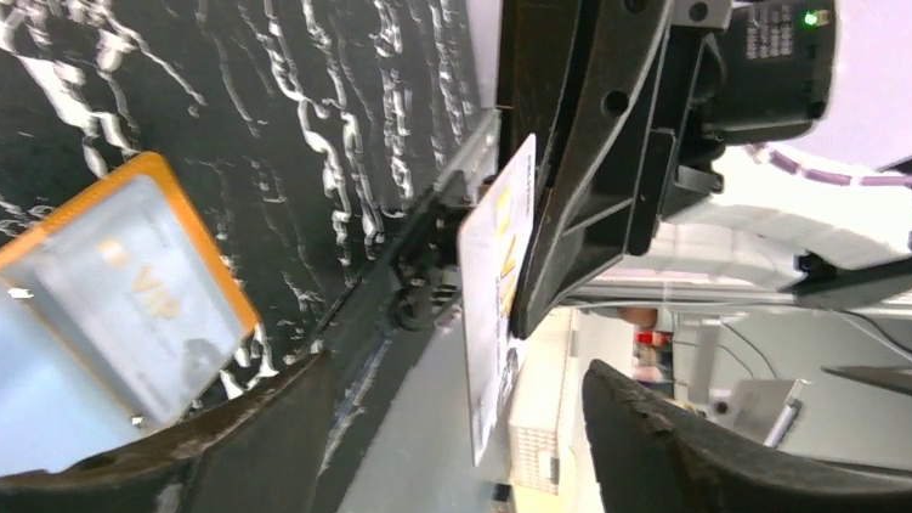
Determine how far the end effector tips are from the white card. Approx. 4.0 cm
